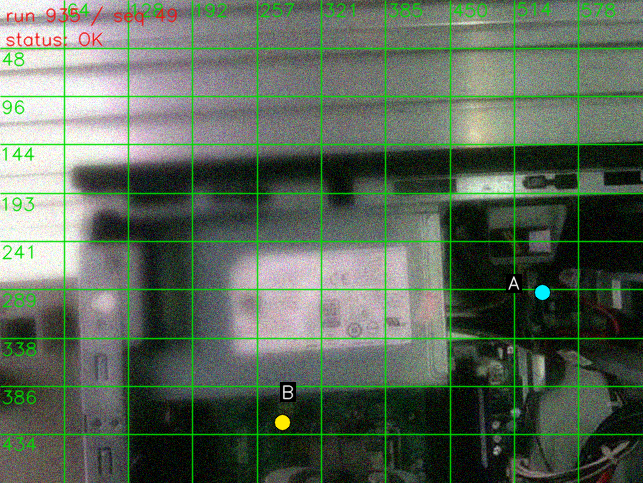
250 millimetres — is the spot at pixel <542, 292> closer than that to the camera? no
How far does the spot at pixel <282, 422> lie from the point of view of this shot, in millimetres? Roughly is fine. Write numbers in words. three hundred sixty-two millimetres
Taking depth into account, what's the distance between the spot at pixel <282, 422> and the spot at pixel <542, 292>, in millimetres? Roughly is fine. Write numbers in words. two hundred seven millimetres
